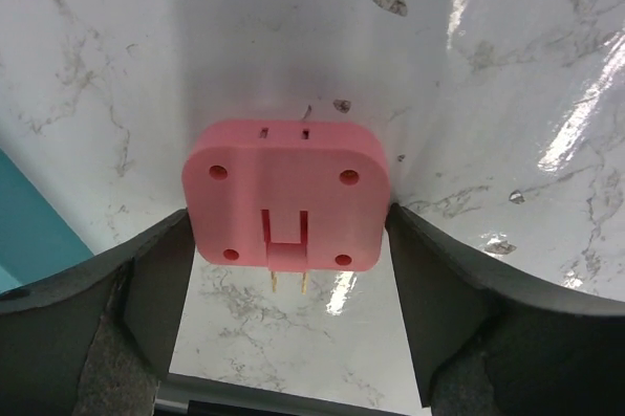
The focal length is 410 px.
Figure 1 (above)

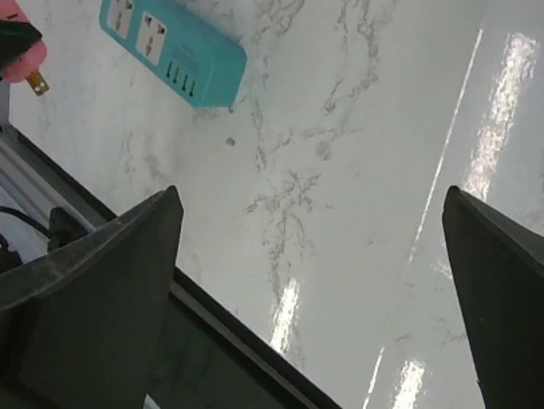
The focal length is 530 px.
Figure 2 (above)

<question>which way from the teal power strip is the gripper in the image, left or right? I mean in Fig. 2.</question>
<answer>right</answer>
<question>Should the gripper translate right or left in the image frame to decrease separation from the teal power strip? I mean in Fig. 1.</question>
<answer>left</answer>
